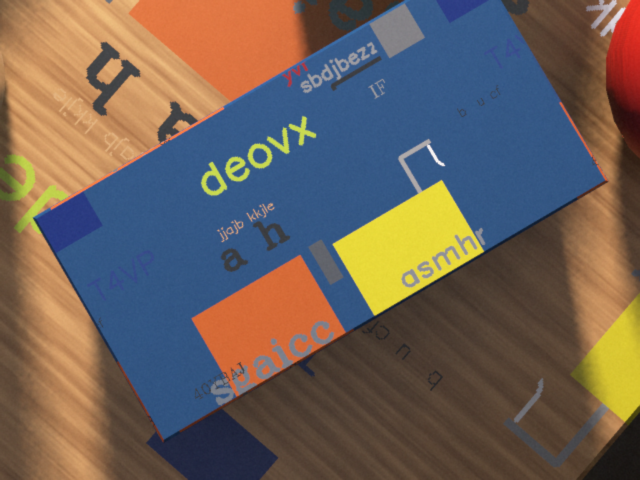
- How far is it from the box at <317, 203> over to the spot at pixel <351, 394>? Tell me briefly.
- roughly 0.094 m
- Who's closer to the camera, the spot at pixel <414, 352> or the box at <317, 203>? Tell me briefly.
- Looks like the box at <317, 203>.
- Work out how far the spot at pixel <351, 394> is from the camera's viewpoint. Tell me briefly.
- Maybe 0.393 m.
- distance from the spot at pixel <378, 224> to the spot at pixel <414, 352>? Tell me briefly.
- Straight line: 0.085 m.
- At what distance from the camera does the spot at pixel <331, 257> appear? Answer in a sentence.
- It's about 0.319 m away.
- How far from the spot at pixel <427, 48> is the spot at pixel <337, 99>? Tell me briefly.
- Best guess: 0.027 m.
